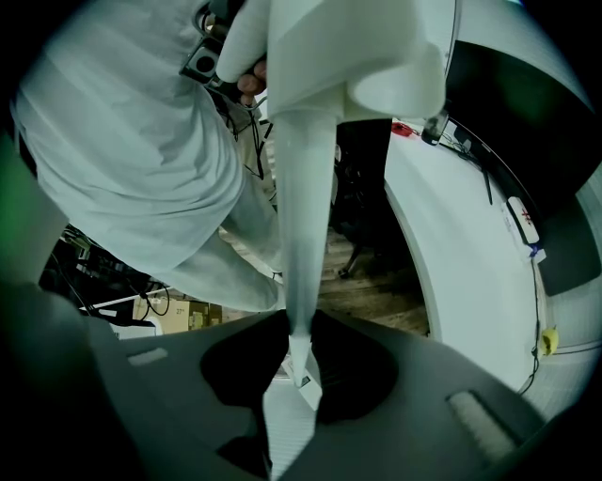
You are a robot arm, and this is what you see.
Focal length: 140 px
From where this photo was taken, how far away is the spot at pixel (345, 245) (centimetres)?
104.9 cm
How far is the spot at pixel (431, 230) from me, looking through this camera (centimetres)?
23.9 cm
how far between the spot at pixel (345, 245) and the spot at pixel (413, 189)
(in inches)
30.6 in
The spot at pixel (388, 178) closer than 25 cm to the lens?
no
